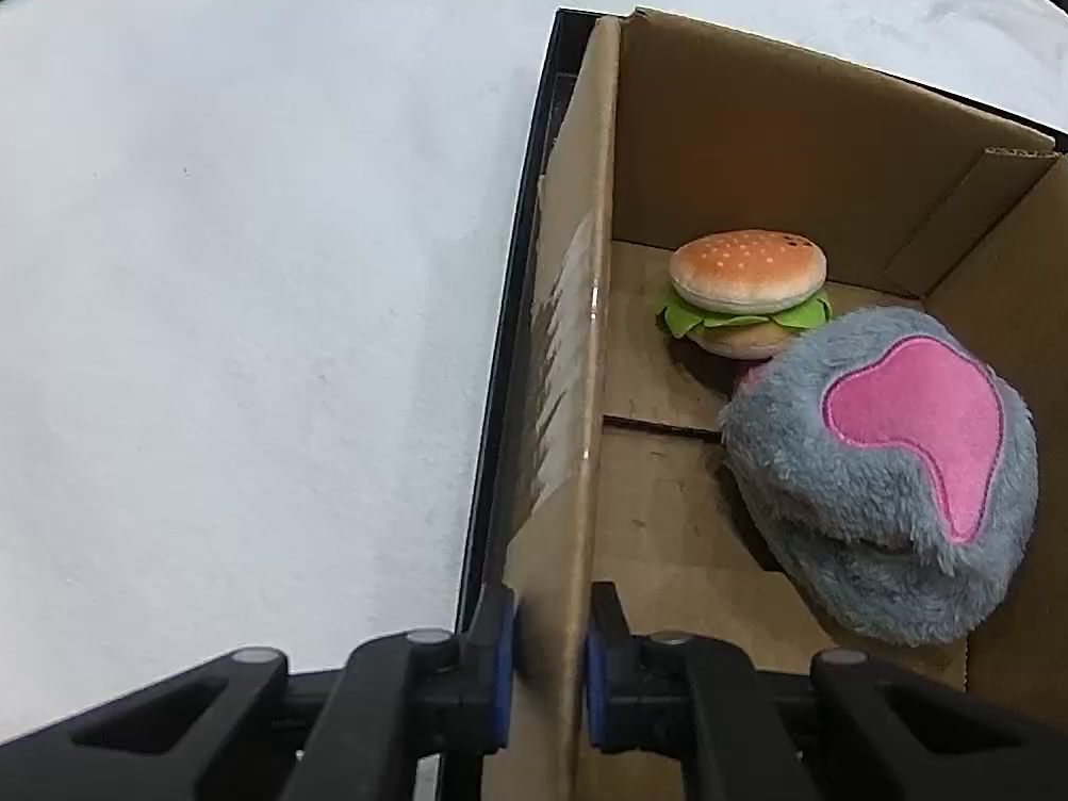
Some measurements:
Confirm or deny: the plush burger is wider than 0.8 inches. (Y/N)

Y

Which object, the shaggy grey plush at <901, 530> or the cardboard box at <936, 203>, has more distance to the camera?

the cardboard box

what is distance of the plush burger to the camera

~8.0 inches

